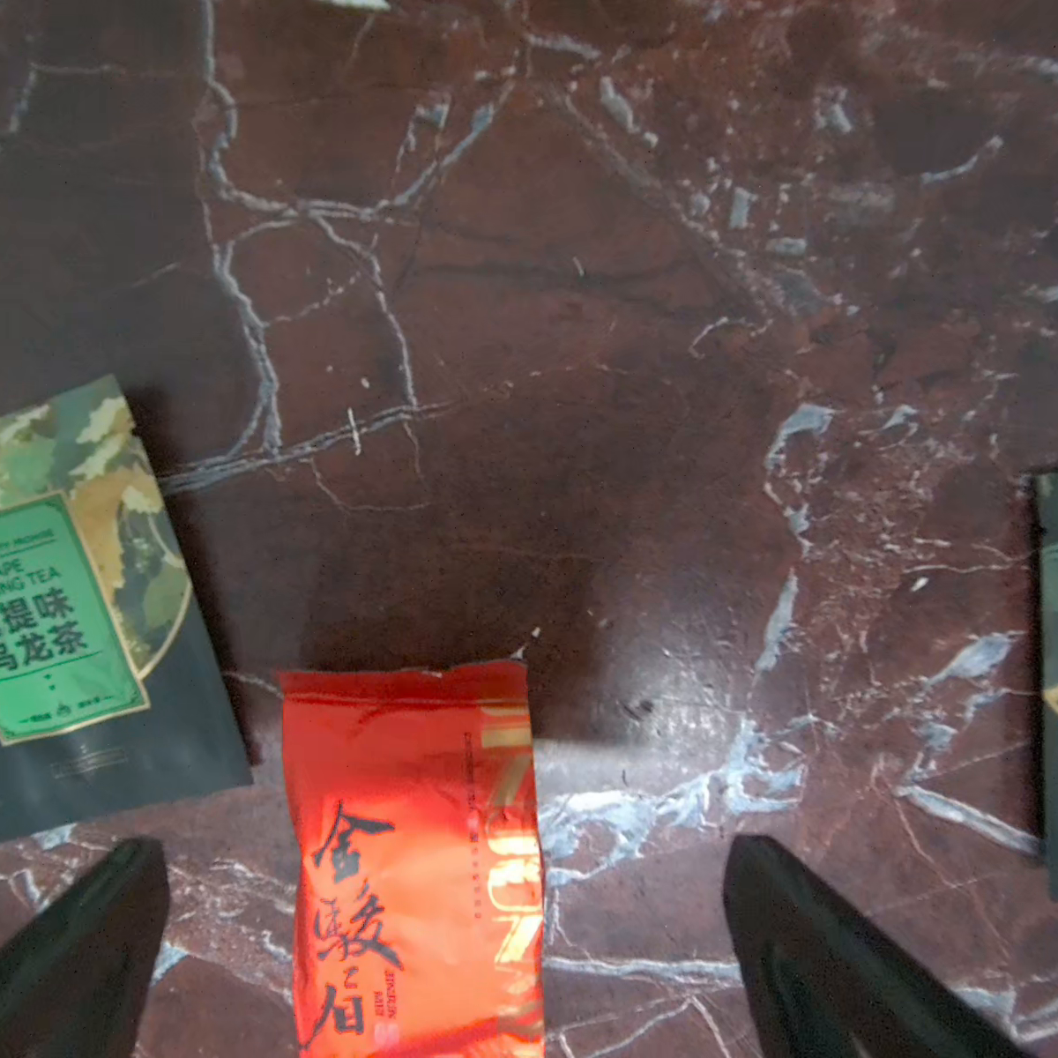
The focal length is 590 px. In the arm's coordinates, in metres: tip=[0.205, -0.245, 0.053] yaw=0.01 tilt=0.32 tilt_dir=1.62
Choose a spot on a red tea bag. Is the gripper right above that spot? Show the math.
Red tea bag: at (406, 751)
Going straight down, the gripper lands at: (445, 762)
Gap right in the image ≈ -0.008 m
Gap up in the image ≈ 0.002 m
Image right, in the arm's axes = (cos(yaw), sin(yaw)) = (cos(0.01), sin(0.01)) = (1.000, 0.010)
Image up, in the arm's axes = (-sin(yaw), cos(yaw)) = (-0.010, 1.000)
Move = gap right × image right + gap up × image up = -0.008 × (1.000, 0.010) + 0.002 × (-0.010, 1.000) = (-0.008, 0.002) m
New position = tip + move = (0.205, -0.245) + (-0.008, 0.002) = (0.197, -0.243) m
Length of the move = √((-0.008)² + 0.002²) = 0.008 m
Lined up (within 0.02 m)? 0.008 < 0.02, so yes
